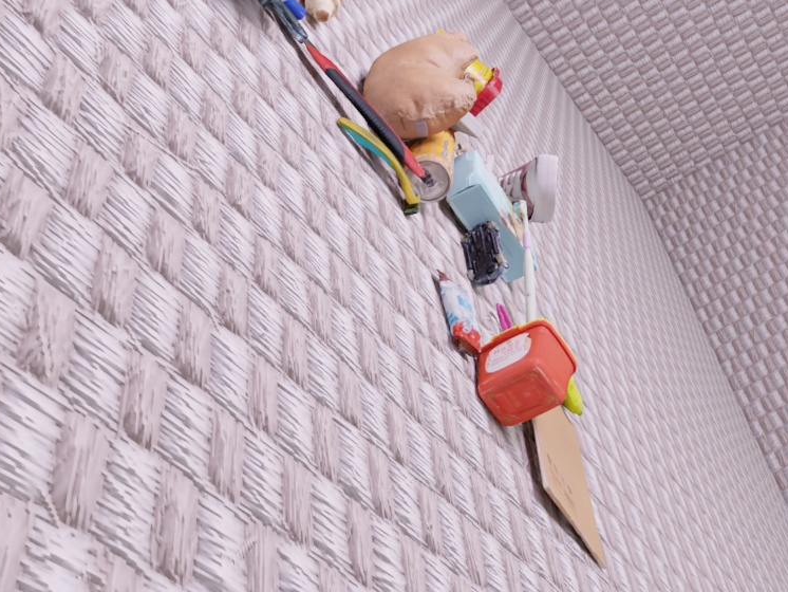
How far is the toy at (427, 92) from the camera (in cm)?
118.5
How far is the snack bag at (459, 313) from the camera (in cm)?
100.5
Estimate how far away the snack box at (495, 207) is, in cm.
125.9
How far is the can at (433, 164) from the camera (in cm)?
116.2
